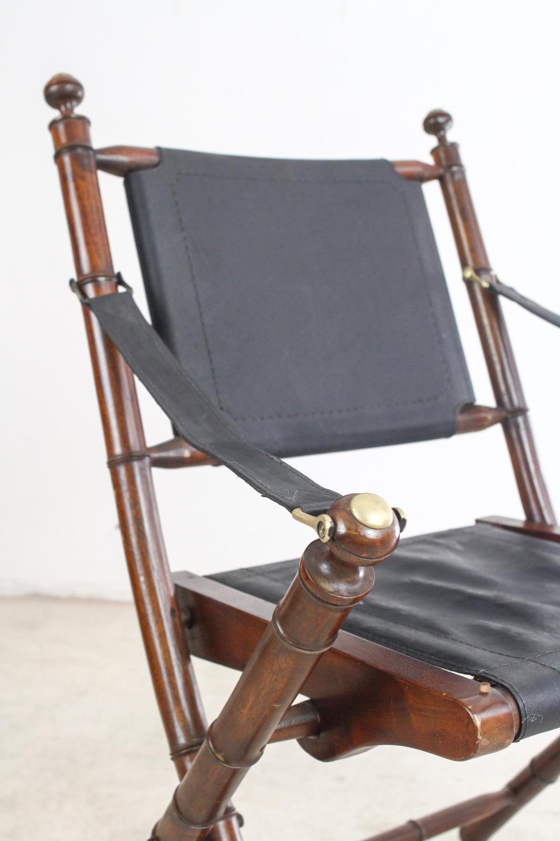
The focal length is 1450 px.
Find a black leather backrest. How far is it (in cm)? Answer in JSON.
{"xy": [303, 298], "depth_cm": 158.5}
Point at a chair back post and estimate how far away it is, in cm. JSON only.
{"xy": [491, 323], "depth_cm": 168.9}
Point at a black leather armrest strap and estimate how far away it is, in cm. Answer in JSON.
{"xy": [199, 410], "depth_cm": 123.3}
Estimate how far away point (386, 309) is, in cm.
163.9
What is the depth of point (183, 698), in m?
1.324
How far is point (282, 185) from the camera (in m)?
1.616
